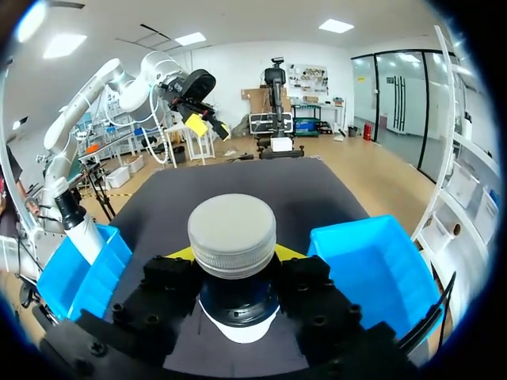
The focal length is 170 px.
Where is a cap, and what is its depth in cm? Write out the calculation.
Position in the image: (231, 226)
Edges: (188, 236), (275, 236)
Span in the image = 275 - 188 = 87 px
Real span ~ 4.1 cm
Depth = focal length * real span / span in the image = 170 * 4.1 / 87 = 8.0 cm
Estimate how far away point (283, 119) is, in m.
2.31
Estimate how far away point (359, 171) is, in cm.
201.8
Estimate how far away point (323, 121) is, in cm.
377.9
